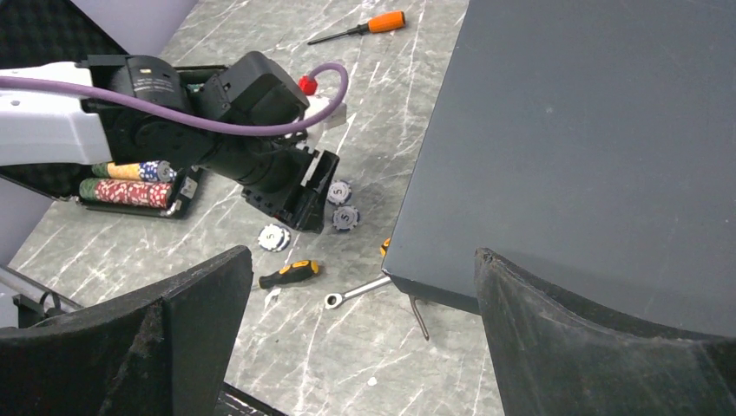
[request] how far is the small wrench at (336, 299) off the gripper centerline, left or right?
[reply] left by 45 mm
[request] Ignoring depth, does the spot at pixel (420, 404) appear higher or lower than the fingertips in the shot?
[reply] lower
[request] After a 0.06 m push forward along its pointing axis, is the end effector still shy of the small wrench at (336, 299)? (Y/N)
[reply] Y
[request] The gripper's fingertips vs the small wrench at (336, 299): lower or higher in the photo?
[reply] higher
